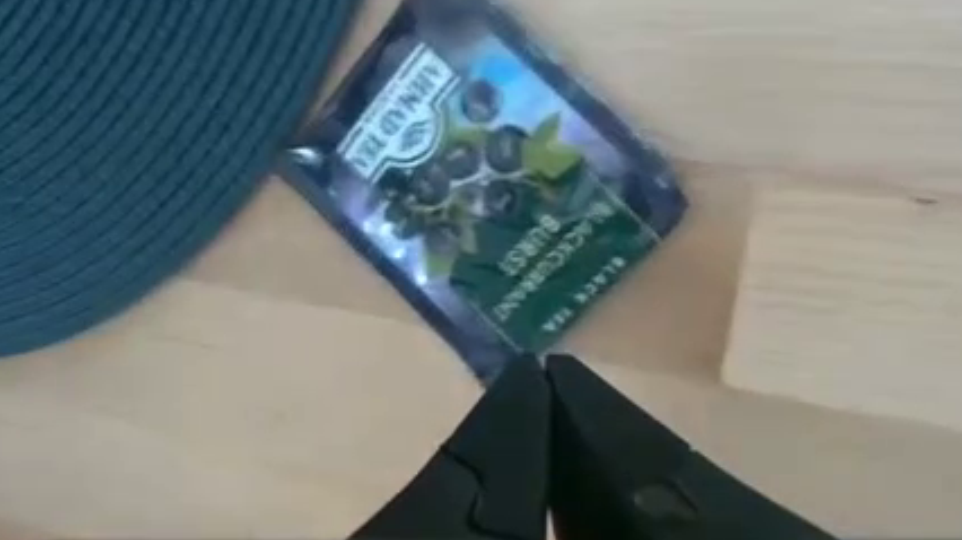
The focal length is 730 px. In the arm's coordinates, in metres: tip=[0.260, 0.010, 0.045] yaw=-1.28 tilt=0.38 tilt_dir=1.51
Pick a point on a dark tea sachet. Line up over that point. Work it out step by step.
Dark tea sachet: pixel (484, 188)
Spot straight below the gripper: (623, 299)
Gap right in the picture: about -0.031 m
Gap up in the picture: about 0.023 m
Picture right, in the arm's axes = (cos(yaw), sin(yaw)) = (cos(-1.28), sin(-1.28)) = (0.287, -0.958)
Picture up, in the arm's axes = (-sin(yaw), cos(yaw)) = (0.958, 0.287)
Move = gap right * picture right + gap up * picture up = -0.031 * (0.287, -0.958) + 0.023 * (0.958, 0.287) = (0.013, 0.036) m
Target = tip + move = (0.260, 0.010) + (0.013, 0.036) = (0.273, 0.046) m
Length of the move = sqrt(0.013^2 + 0.036^2) = 0.038 m
Lined up already (within 0.02 m)? 0.038 >= 0.02, so no
